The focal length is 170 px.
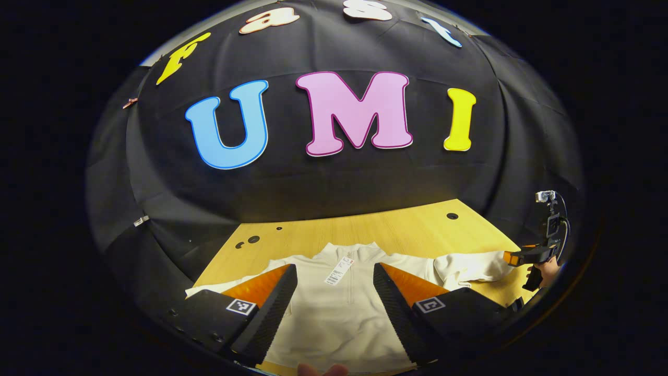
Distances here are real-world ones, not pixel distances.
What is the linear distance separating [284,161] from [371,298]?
513 millimetres

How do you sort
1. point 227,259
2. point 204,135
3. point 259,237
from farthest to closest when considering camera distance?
1. point 259,237
2. point 227,259
3. point 204,135

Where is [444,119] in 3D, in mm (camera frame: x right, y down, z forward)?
(400, -296, 452)

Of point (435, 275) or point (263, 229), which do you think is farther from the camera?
point (263, 229)

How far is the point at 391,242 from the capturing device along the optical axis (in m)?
0.514

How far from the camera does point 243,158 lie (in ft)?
1.592

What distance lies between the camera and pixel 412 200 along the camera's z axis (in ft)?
2.148

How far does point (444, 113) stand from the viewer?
43.9 centimetres

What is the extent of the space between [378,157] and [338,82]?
0.996 feet

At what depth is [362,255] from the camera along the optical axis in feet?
1.526

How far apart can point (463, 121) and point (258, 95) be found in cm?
73.6

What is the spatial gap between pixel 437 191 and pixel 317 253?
0.575m

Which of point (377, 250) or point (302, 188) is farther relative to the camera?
point (302, 188)

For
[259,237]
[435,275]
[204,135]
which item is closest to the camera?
[435,275]

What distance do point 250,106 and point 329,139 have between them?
280 mm

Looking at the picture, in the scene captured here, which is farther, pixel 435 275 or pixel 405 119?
pixel 405 119

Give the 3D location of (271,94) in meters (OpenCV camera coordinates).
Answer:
(-0.187, -0.328, 0.396)

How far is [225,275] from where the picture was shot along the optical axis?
0.412 meters

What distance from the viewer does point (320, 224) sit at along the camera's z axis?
68.5cm

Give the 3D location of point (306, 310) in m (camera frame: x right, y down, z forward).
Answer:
(-0.061, 0.306, 0.282)

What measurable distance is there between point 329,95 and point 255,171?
0.369 m

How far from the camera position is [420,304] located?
0.061 m

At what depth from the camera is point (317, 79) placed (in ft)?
1.261
